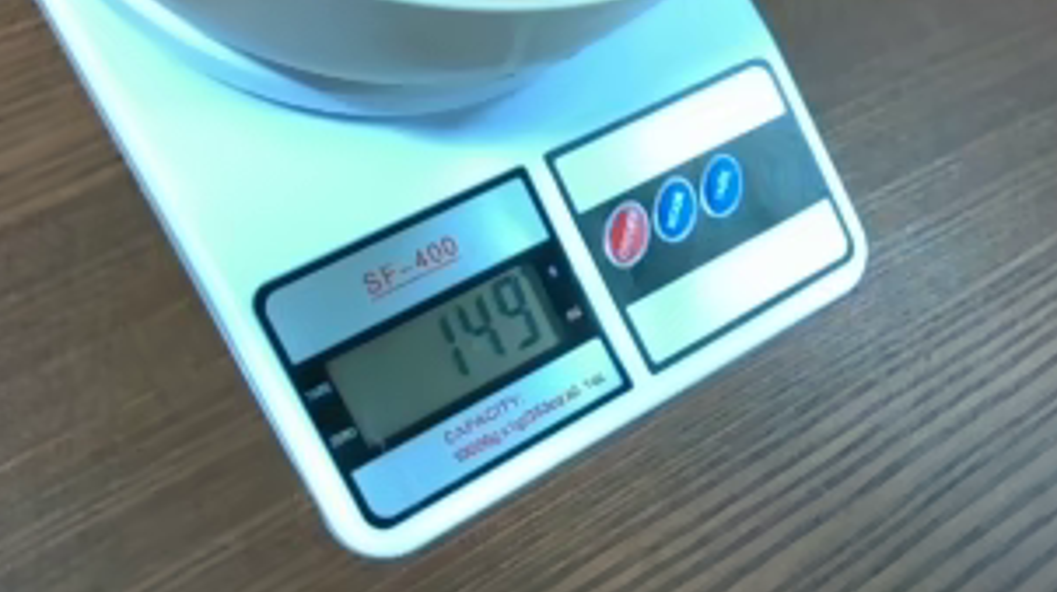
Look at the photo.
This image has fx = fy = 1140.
[INFO] approx. length of the display: 0.050 metres
[INFO] the display measured width: 0.020 metres
